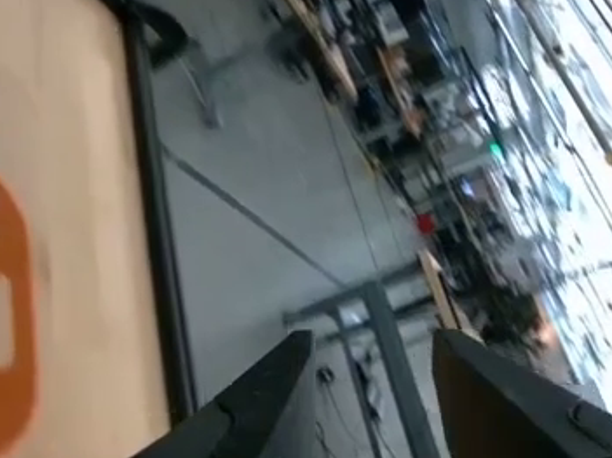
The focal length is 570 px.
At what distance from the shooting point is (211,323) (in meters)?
2.235

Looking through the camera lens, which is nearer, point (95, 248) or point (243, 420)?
point (243, 420)

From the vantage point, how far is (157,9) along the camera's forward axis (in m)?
0.687

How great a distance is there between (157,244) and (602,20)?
4565 mm

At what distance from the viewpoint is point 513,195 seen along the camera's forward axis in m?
4.605

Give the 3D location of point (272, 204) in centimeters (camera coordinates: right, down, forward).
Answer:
(-20.0, -14.5, 346.2)

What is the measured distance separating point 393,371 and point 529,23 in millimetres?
3383

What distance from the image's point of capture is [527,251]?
4.470 metres

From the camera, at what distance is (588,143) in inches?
169.96

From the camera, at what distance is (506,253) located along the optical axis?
178.87 inches

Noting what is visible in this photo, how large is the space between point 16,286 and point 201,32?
11.443 ft

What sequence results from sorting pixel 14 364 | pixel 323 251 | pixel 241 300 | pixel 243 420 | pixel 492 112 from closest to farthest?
1. pixel 243 420
2. pixel 14 364
3. pixel 241 300
4. pixel 323 251
5. pixel 492 112

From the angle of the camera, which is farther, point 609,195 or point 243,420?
point 609,195

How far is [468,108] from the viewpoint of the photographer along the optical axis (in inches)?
185.89

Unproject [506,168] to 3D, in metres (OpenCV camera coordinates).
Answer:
(1.663, -0.501, 4.647)

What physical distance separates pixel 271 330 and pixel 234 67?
1483mm

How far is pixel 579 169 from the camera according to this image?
4.330 m

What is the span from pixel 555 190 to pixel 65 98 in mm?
4492

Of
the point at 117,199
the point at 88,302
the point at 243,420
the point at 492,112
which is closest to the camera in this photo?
the point at 243,420

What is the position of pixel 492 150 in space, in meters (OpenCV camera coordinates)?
(1.546, -0.644, 4.652)

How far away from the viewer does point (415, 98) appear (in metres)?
4.758

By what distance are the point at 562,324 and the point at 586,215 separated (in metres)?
0.872

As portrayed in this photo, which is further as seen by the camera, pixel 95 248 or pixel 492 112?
pixel 492 112
